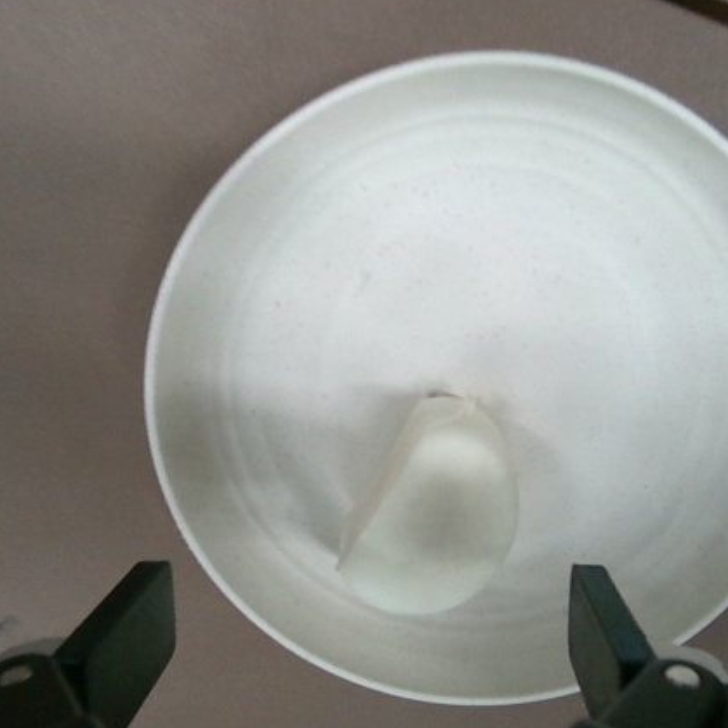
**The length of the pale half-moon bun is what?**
0.071 metres

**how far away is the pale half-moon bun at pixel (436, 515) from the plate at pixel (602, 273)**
0.091 metres

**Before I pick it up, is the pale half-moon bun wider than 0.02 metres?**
yes

